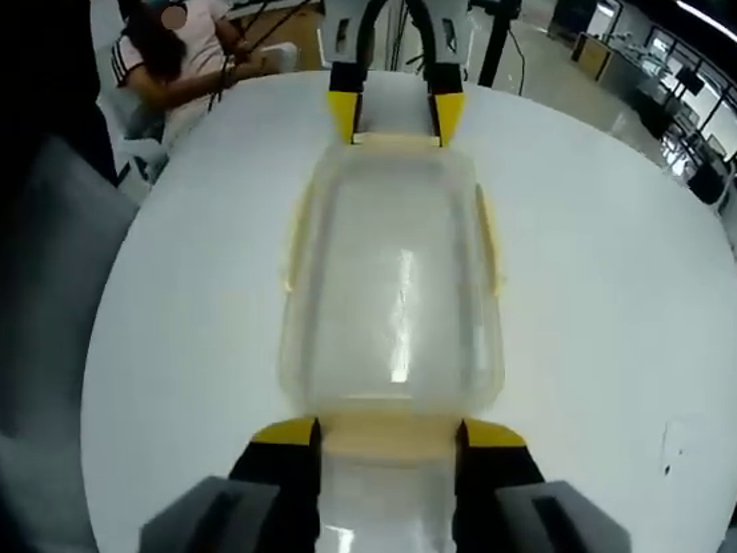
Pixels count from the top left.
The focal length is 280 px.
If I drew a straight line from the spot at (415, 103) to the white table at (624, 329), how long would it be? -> 33.1 centimeters
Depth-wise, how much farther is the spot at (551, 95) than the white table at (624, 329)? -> 164.3 centimeters
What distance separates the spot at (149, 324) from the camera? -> 17.4 centimeters
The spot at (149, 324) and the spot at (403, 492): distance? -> 22.1 centimeters
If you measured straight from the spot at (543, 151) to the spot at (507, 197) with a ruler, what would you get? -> 11.7 centimeters
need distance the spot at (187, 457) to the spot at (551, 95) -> 309.0 centimeters
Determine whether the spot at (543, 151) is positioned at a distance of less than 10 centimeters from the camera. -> No
